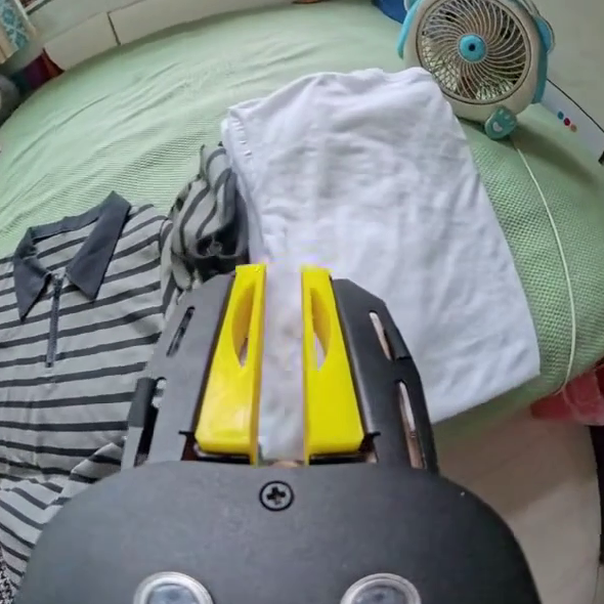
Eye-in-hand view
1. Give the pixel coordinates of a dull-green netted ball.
no dull-green netted ball in view
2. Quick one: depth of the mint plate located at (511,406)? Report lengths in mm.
no mint plate in view
